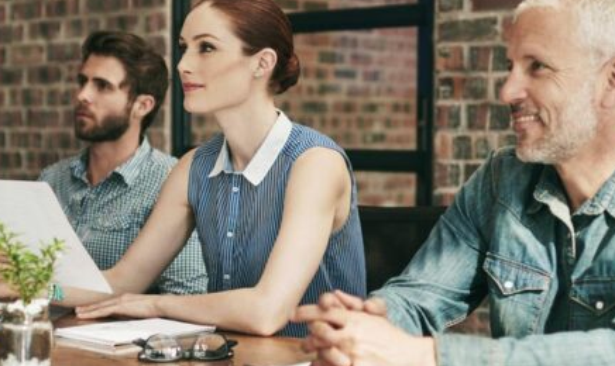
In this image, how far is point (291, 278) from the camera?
7.60 ft

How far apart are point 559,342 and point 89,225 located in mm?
2027

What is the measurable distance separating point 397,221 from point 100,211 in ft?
2.90

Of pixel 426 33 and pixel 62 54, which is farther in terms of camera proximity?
pixel 62 54

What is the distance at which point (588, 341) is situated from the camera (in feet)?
5.71

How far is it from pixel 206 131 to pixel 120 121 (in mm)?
1686

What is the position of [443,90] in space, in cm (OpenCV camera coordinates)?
(45, -31, 407)

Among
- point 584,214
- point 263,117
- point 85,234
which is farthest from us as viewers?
point 85,234

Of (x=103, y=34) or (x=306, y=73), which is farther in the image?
(x=306, y=73)

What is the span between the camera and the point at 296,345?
6.82 feet

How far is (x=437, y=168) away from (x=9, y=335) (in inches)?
99.5

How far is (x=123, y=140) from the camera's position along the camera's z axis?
3586 millimetres

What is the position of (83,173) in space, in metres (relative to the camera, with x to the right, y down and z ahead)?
(-0.66, -0.03, 3.62)

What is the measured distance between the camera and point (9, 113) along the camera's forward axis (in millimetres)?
5751

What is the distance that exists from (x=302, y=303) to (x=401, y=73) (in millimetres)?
1872

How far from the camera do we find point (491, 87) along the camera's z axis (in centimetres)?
395

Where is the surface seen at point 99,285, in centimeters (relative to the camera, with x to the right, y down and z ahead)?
(-41, 20, 243)

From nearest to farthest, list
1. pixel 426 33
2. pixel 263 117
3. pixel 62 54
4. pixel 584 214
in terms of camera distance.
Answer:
pixel 584 214, pixel 263 117, pixel 426 33, pixel 62 54

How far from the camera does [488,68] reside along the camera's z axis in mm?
3948

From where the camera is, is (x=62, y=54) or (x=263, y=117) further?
(x=62, y=54)

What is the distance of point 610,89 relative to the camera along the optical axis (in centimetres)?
209

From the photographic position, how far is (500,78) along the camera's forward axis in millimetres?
3916

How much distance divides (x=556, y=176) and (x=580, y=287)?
22 centimetres
